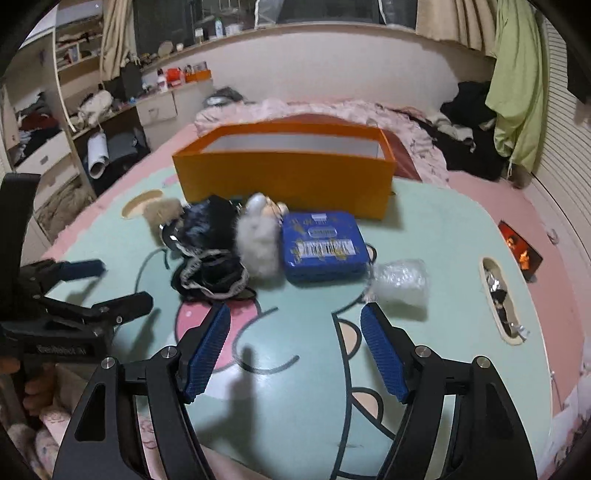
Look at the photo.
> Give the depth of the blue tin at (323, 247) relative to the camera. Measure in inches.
6.6 inches
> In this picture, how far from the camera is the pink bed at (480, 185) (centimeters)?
58.5 centimeters
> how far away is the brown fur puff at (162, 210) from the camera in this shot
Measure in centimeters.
20.5 centimeters
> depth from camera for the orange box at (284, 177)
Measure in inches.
8.2 inches
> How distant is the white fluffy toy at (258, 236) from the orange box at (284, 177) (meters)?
0.078 meters
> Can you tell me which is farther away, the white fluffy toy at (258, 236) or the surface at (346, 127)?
The surface at (346, 127)
